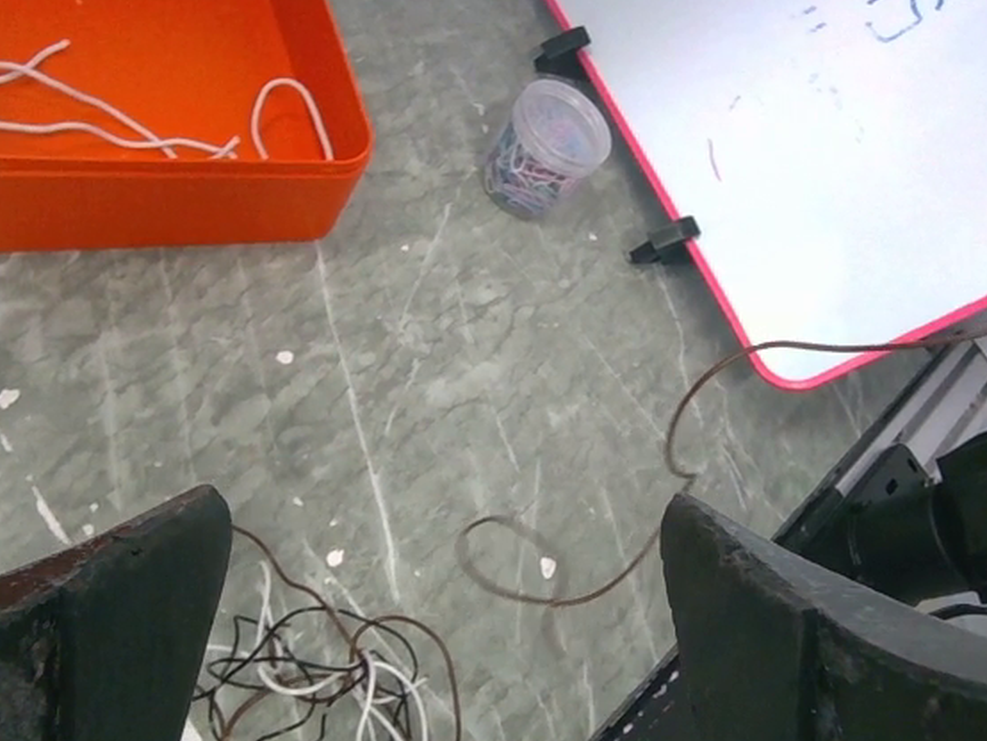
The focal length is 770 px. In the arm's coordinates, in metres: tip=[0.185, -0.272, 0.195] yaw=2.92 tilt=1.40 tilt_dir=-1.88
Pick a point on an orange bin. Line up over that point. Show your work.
Orange bin: pixel (184, 43)
Spot straight below the gripper: (234, 656)
Error right in the image ~ -0.075 m
Error up in the image ~ 0.295 m
Image right, in the arm's axes = (cos(yaw), sin(yaw)) = (cos(2.92), sin(2.92)) = (-0.976, 0.220)
Image up, in the arm's axes = (-sin(yaw), cos(yaw)) = (-0.220, -0.976)
Move = error right * image right + error up * image up = -0.075 * (-0.976, 0.220) + 0.295 * (-0.220, -0.976) = (0.008, -0.304) m
Target = tip + move = (0.185, -0.272) + (0.008, -0.304) = (0.193, -0.576) m
Length of the move = sqrt(0.008**2 + (-0.304)**2) = 0.304 m
Lined up already (within 0.02 m)? 0.304 >= 0.02, so no
